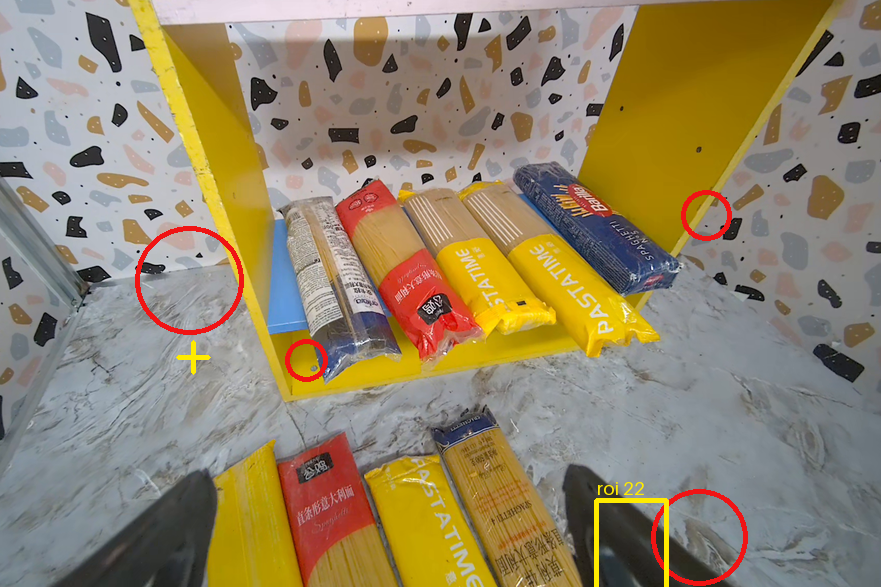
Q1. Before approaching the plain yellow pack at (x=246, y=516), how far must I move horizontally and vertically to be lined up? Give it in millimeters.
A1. 146 left, 261 down

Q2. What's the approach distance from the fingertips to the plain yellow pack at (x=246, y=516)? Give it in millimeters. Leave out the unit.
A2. 164

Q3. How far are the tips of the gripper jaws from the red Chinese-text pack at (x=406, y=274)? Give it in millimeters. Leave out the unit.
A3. 292

